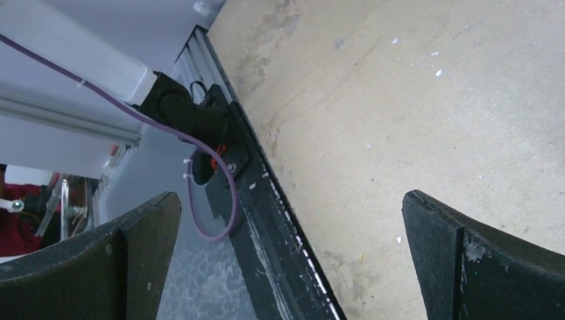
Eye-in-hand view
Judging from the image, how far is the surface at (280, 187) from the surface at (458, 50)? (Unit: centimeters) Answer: Looks like 27 cm.
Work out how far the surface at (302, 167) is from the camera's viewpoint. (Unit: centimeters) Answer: Close to 48 cm.
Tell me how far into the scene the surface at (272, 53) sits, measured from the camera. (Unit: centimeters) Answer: 58 cm from the camera.
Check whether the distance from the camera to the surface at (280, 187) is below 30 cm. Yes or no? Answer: no
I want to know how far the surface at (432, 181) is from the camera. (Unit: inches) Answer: That's 14 in.
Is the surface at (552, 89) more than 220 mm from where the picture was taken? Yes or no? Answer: yes
